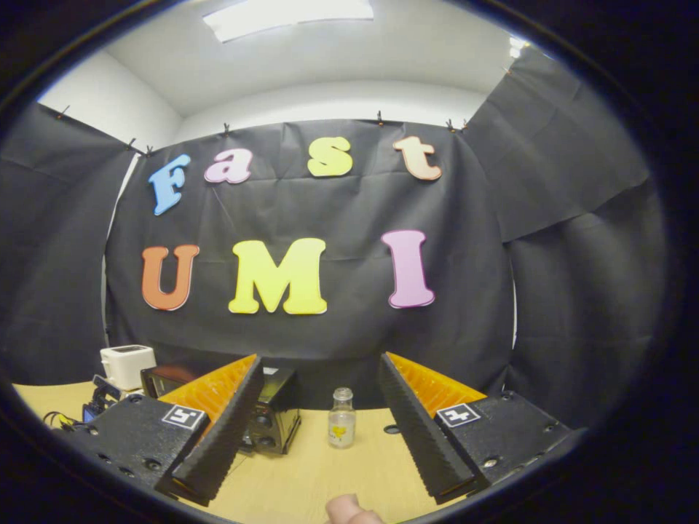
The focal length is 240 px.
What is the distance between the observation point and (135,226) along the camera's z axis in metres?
0.74

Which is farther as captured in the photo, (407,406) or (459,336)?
(459,336)

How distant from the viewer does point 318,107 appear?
1.22 m

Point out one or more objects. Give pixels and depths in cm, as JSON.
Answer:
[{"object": "small bottle", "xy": [342, 427], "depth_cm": 37.7}]

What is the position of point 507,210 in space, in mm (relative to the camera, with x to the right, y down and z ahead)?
(607, -219, 718)

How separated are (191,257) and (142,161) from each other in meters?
0.80

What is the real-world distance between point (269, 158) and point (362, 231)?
0.55m

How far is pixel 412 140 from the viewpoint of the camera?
3.018 ft

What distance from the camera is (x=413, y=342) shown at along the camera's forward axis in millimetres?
709

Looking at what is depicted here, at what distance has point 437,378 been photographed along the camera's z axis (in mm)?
108

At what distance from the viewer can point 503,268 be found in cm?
73.5

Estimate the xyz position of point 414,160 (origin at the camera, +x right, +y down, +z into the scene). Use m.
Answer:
(0.288, -0.482, 0.881)

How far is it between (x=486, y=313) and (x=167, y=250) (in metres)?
1.25

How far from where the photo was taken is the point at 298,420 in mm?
485

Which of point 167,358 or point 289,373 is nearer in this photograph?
point 289,373

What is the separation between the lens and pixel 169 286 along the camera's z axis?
28.05 inches

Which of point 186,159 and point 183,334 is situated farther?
point 186,159

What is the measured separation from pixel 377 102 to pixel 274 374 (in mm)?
1764
